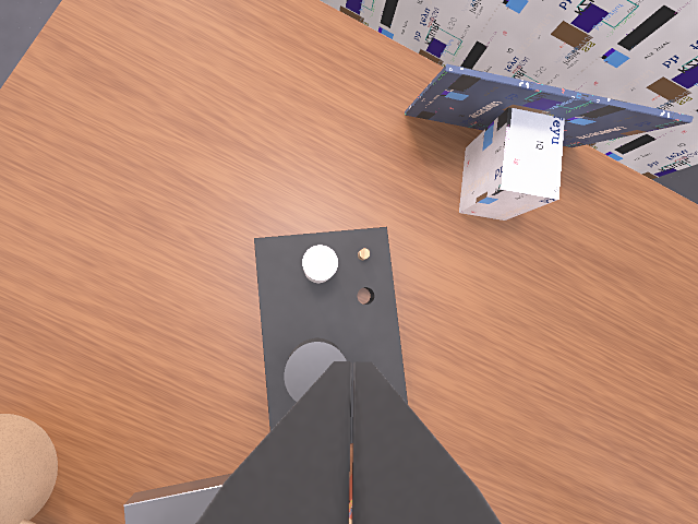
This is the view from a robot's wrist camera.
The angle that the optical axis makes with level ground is 82°.
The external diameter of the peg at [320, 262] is 2.4 cm.
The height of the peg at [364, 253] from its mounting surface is 1.2 cm.
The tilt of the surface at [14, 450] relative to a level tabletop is 89°.
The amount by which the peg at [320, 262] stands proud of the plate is 5.1 cm.
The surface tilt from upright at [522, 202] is 0°.
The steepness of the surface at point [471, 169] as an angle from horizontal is 90°.
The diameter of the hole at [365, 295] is 1.4 cm.
